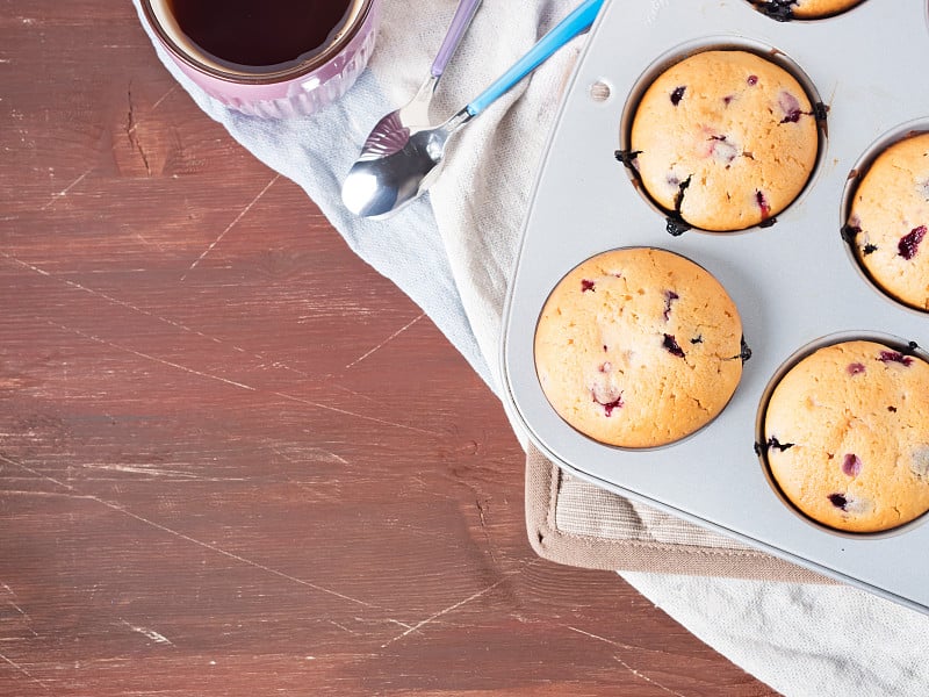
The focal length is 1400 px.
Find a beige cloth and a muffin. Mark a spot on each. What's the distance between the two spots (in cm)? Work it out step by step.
Beige cloth: pixel (633, 533), depth ≈ 51.7 cm
Muffin: pixel (638, 347), depth ≈ 46.1 cm
Offset in the image plane ≈ 6.9 cm
Depth offset = 51.7 - 46.1 = 5.6 cm
Distance = sqrt(offset in the image plane^2 + depth offset^2) = sqrt(6.9^2 + 5.6^2) = 8.9 cm
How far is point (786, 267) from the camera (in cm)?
46.0
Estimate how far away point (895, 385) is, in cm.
45.6
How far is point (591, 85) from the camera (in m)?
0.461
